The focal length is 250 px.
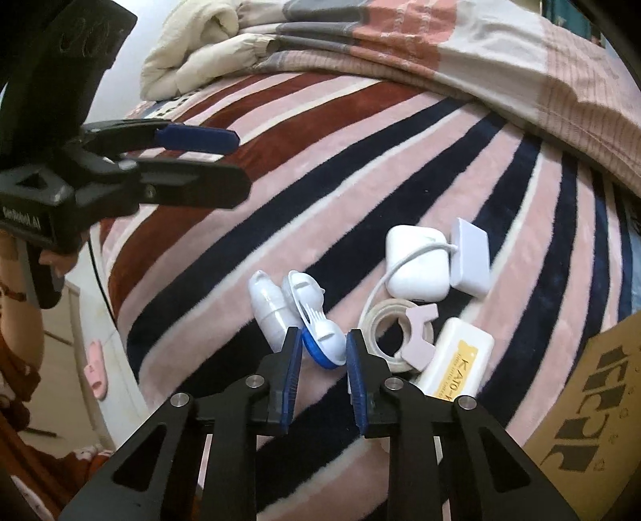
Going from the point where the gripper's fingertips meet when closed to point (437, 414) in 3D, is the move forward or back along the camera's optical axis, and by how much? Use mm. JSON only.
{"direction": "back", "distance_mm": 65}

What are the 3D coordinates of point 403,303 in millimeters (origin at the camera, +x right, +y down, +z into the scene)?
(49, 18, 137)

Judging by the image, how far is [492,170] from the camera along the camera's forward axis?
193 mm

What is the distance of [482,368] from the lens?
0.347ft

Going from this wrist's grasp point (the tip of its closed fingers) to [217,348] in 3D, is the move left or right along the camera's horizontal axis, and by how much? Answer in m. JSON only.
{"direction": "left", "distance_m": 0.068}

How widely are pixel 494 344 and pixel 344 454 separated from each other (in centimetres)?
11.2

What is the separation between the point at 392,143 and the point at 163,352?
28.1 centimetres

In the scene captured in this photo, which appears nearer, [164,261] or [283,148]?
[164,261]

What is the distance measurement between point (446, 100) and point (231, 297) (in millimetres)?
403

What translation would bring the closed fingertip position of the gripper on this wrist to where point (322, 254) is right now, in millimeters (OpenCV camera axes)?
(1, -49, 41)

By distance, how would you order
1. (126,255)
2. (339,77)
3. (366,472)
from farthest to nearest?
(339,77) > (126,255) > (366,472)

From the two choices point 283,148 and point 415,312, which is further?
point 283,148

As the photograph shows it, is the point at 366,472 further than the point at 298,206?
No

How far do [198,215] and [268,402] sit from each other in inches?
7.43

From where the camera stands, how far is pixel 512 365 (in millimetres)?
113

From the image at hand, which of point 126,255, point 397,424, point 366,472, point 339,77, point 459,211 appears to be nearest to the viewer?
point 397,424

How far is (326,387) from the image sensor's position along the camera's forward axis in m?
0.129

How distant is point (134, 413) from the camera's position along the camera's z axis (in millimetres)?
606

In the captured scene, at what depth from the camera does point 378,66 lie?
0.983ft

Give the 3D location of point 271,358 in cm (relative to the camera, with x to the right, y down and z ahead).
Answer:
(-2.0, 3.5, 9.5)

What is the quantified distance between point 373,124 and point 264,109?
0.535ft

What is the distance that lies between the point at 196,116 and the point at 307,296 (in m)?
0.411

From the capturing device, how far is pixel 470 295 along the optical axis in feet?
0.465

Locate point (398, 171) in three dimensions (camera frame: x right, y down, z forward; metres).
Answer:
(0.071, -0.091, 0.201)

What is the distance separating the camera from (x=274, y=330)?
0.424 ft

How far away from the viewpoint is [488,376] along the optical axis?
11.5 cm

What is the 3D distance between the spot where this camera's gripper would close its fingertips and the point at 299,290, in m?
0.031
